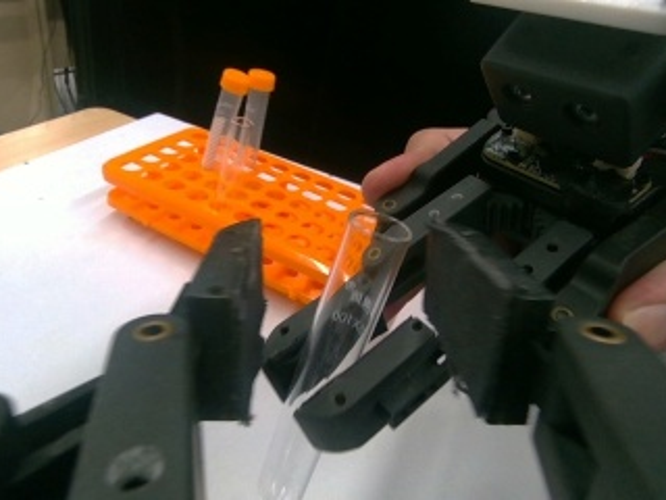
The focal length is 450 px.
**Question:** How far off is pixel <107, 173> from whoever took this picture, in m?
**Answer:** 0.345 m.

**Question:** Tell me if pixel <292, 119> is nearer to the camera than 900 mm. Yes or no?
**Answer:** No.

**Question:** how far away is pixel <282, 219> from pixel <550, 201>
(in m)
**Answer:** 0.229 m.

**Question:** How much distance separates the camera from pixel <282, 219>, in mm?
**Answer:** 344 mm.

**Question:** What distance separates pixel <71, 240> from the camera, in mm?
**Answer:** 339 mm.

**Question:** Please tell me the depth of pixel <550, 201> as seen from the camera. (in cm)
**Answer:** 13.9 cm.

